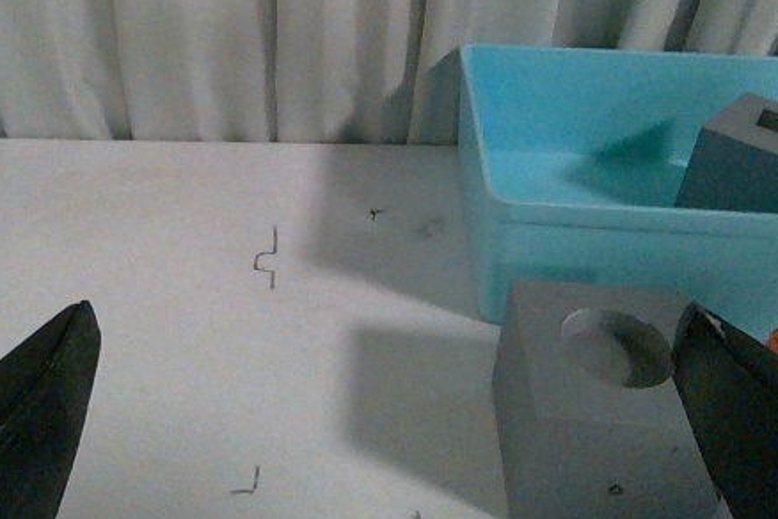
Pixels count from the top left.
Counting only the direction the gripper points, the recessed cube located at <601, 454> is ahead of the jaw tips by 12.8cm.
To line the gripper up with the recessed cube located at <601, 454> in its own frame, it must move 19.9cm down.
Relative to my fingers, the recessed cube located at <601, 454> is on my right.
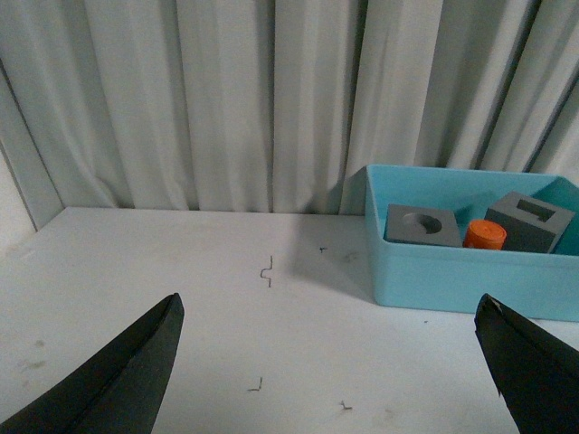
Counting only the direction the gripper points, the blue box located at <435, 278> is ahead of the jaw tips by 26.1cm.
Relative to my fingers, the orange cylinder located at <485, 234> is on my right.
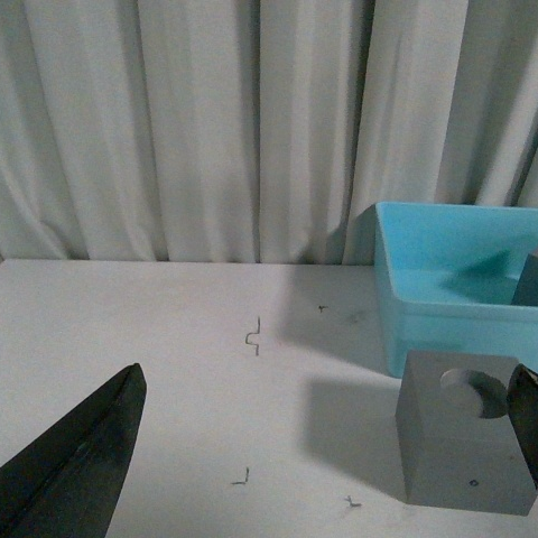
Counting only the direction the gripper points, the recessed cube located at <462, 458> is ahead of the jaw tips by 12.7cm.
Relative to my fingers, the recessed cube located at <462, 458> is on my right.
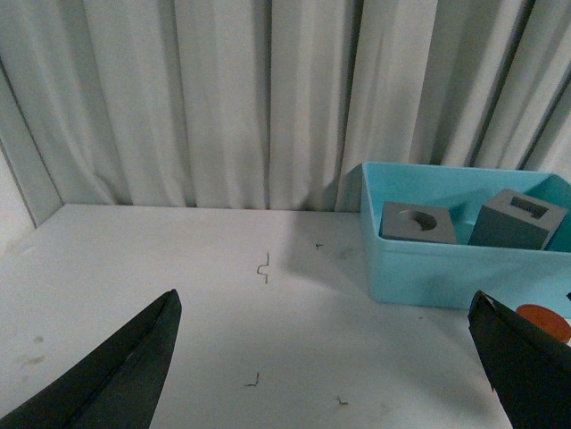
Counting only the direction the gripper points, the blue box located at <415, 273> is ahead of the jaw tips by 26.2cm.
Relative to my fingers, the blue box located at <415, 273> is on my right.
